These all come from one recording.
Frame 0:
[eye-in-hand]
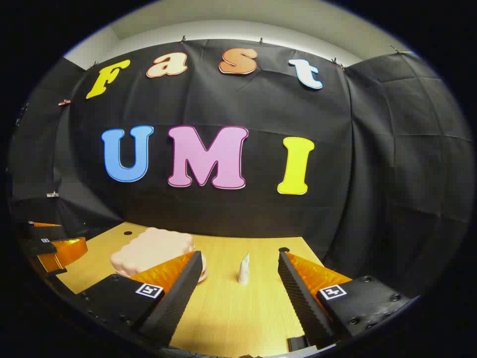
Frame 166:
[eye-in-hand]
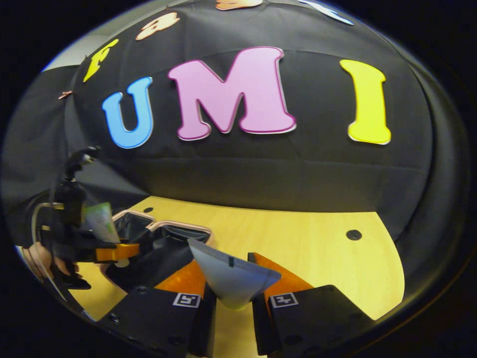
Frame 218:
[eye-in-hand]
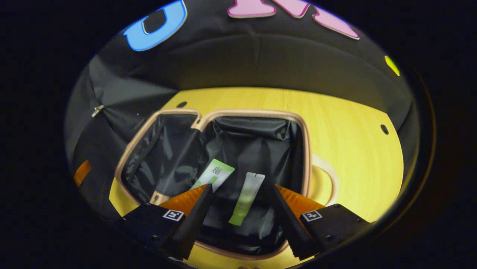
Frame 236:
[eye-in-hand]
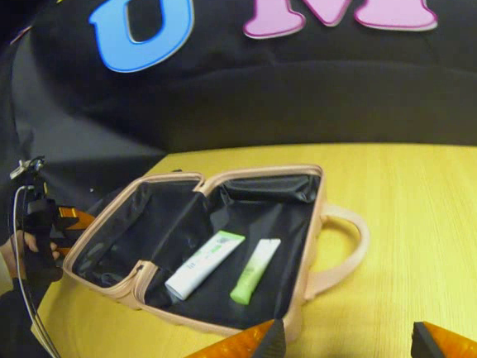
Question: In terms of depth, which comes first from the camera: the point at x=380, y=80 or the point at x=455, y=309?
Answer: the point at x=455, y=309

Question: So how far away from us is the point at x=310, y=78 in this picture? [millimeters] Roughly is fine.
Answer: 502 millimetres

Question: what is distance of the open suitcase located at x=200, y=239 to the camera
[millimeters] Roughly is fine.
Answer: 445 millimetres

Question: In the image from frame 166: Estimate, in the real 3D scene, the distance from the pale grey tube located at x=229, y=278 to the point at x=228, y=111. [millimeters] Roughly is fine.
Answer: 435 millimetres

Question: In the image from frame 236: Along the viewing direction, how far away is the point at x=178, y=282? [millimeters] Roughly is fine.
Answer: 358 millimetres

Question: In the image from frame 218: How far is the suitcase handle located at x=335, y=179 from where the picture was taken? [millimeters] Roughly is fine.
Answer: 147 millimetres

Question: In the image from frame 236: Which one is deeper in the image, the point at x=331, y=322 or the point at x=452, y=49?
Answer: the point at x=452, y=49

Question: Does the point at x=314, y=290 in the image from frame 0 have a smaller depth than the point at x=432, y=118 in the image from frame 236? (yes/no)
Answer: yes

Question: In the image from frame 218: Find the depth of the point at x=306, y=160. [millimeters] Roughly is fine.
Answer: 163 millimetres

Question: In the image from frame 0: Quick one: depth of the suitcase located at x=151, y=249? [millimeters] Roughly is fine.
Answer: 394 millimetres

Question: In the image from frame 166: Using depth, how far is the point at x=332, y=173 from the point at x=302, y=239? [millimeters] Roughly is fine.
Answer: 244 millimetres

